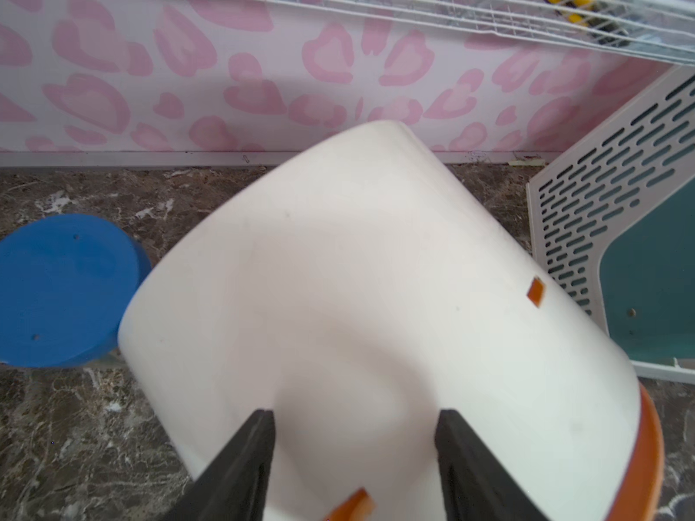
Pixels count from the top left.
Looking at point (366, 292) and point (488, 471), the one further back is point (366, 292).
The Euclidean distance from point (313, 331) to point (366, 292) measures 2 cm.
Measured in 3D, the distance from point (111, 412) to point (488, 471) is 36 cm.
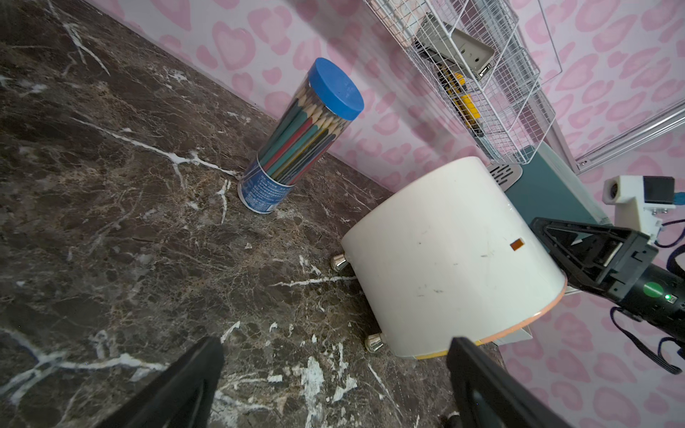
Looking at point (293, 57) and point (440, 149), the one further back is point (440, 149).
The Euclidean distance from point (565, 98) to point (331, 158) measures 55 cm.
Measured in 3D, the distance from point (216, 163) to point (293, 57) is 23 cm.
